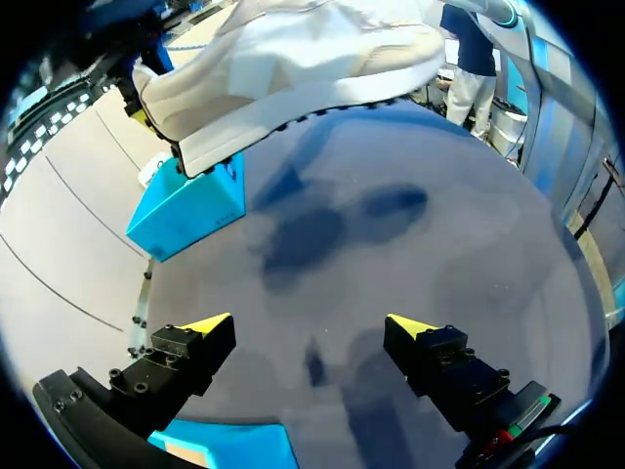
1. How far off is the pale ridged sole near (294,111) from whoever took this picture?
Roughly 4.8 inches from the viewpoint.
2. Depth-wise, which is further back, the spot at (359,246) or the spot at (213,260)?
It's the spot at (213,260).
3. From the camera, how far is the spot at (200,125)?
Looks like 4.6 inches.
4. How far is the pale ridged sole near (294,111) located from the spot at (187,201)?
That's roughly 13.6 inches.
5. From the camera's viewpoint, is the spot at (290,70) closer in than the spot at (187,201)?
Yes
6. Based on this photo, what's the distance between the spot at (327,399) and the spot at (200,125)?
That's roughly 12.2 inches.
